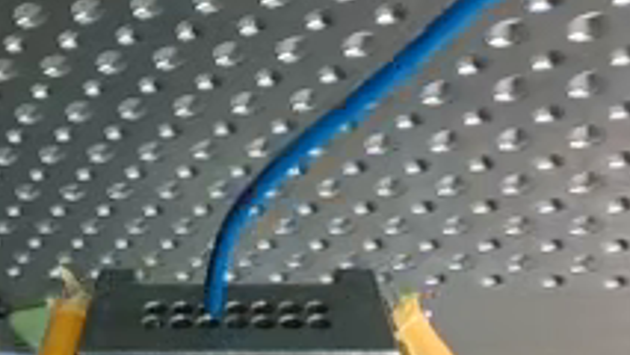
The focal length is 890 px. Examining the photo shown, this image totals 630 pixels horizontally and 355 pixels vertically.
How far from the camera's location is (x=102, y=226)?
0.349 meters

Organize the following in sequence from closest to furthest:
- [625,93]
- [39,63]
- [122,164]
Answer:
[625,93], [39,63], [122,164]

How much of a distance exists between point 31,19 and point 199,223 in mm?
102

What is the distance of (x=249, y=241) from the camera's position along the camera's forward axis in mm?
340

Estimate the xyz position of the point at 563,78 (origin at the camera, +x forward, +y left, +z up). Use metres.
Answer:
(0.263, -0.070, 0.028)

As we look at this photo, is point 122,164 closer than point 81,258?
Yes

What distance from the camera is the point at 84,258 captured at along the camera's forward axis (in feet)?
1.202

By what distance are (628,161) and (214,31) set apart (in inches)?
5.17

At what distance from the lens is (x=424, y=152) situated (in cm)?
29.2

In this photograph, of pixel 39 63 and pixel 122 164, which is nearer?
pixel 39 63

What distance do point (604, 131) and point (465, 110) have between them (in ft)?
0.133

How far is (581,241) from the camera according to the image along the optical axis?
31.2 cm

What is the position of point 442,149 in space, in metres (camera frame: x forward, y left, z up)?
(0.290, -0.040, 0.009)

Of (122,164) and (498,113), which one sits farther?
(122,164)

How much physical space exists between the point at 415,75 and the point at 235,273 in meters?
0.131

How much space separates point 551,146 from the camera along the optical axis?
0.282 metres

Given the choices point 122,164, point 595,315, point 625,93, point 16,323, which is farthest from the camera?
point 16,323

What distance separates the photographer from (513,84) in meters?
0.270

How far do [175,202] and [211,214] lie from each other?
1.4 cm

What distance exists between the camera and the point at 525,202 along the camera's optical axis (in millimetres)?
302

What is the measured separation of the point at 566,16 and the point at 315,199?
10.8 cm

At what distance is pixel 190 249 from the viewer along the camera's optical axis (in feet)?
1.149

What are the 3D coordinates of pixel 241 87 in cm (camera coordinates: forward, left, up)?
(28.3, 2.3, 2.9)
